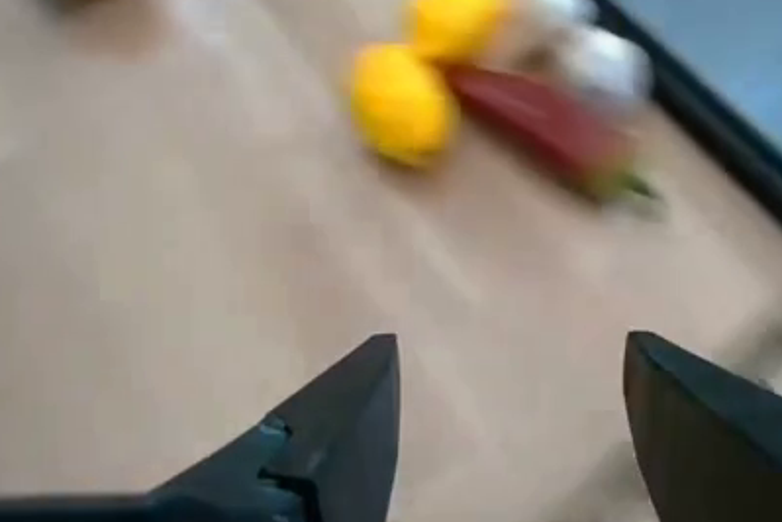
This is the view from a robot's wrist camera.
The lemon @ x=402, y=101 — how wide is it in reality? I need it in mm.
I'd put it at 66 mm.
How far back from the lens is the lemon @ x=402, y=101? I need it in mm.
322 mm.
